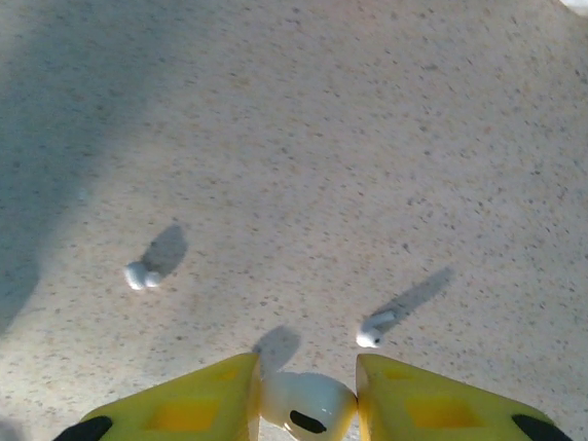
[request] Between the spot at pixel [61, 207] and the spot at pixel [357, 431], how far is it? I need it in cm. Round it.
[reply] 29
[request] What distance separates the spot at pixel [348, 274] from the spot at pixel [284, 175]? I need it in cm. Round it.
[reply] 9
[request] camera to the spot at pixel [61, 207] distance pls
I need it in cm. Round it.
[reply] 32
